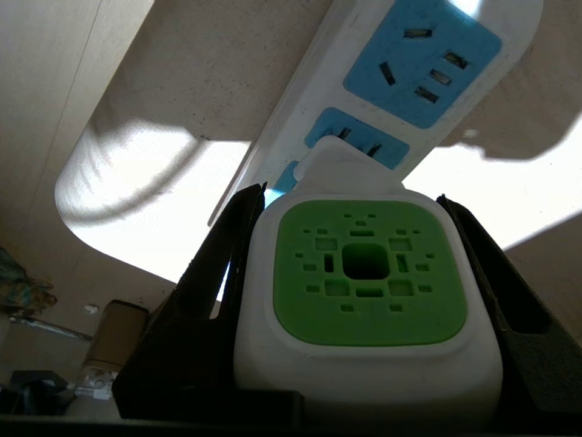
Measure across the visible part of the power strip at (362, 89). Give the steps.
Physical span ≈ 6.1 cm
Edge pixels: (312, 42), (428, 153)
Span in the image = sqrt((428 - 312)^2 + (153 - 42)^2) = 161 px
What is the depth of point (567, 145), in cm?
17.9
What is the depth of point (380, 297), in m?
0.075
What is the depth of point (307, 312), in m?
0.071
